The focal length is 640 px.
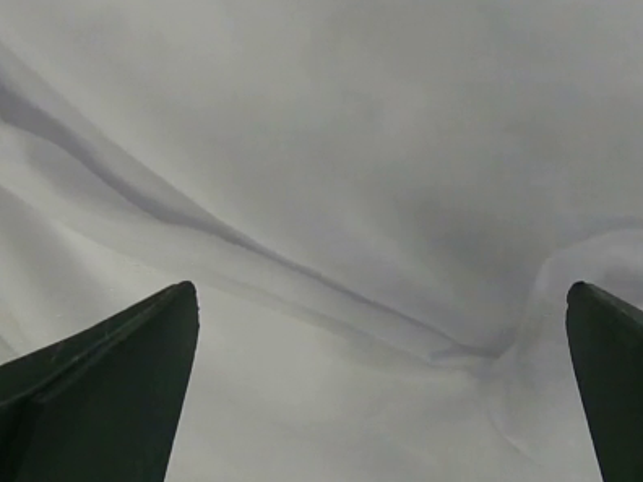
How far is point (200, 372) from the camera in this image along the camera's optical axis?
0.245 metres

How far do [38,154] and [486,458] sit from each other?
0.190 m

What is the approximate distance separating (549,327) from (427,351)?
0.133ft

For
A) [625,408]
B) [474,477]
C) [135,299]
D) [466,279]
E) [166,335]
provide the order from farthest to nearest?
1. [135,299]
2. [474,477]
3. [466,279]
4. [166,335]
5. [625,408]

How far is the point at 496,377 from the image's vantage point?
207 millimetres

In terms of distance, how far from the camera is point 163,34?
204 millimetres

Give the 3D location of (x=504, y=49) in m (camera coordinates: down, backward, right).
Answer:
(-0.053, -0.172, 0.051)

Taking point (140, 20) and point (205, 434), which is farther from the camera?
point (205, 434)

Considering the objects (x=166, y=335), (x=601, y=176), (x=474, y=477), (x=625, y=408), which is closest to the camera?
(x=625, y=408)

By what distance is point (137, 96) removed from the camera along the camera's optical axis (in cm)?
21.5

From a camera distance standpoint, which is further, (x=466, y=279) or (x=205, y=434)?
(x=205, y=434)

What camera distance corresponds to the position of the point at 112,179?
22.8 centimetres

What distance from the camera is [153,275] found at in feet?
0.776

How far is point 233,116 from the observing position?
20.6 cm

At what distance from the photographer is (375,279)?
0.685ft

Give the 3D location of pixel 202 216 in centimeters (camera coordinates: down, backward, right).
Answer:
(-0.8, -22.2, -4.0)

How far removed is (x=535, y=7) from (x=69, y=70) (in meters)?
0.151

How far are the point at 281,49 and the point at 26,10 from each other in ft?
0.295

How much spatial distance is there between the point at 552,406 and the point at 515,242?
58mm

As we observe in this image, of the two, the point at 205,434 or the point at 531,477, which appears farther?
the point at 205,434

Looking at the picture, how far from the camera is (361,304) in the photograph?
214 millimetres

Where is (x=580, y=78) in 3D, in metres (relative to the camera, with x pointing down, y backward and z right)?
(-0.045, -0.168, 0.071)

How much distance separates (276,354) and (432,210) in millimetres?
79
